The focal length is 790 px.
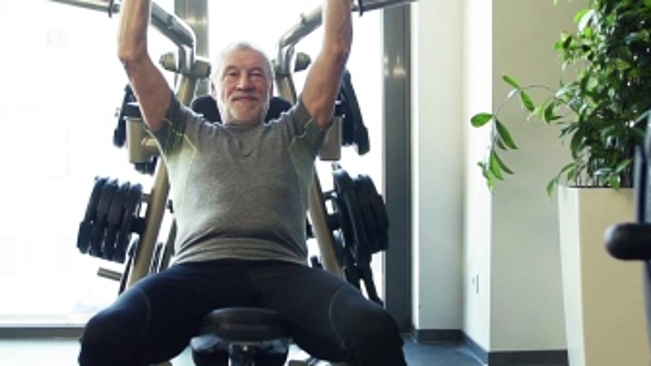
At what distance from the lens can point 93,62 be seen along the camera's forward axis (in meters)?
3.45

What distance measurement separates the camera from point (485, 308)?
2888 mm

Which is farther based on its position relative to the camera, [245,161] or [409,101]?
[409,101]

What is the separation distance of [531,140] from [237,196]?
1.30 meters

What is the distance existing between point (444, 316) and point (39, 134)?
1906mm

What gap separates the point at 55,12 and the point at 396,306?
6.38ft

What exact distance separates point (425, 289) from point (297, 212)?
4.89ft

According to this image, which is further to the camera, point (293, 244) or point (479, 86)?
point (479, 86)

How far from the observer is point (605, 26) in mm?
2130

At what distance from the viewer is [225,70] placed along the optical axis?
1992 millimetres

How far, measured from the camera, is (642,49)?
211cm

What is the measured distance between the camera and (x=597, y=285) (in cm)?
217

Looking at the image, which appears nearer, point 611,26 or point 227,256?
point 227,256

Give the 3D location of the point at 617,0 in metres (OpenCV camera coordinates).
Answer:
(0.78, -0.49, 2.13)

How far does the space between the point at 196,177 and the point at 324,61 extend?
1.35 ft

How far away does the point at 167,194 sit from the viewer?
2.34 metres

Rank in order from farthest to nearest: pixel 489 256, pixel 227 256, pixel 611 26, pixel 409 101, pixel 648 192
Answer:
pixel 409 101 → pixel 489 256 → pixel 611 26 → pixel 227 256 → pixel 648 192

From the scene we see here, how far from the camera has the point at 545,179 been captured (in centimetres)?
277

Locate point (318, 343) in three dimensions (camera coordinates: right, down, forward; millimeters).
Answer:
(-13, 320, 1574)

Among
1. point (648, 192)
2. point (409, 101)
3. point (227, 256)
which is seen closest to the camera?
point (648, 192)

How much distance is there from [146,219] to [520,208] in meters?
1.30

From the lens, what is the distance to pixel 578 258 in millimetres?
2192

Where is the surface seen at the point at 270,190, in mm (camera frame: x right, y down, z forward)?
(-130, 18, 1866)
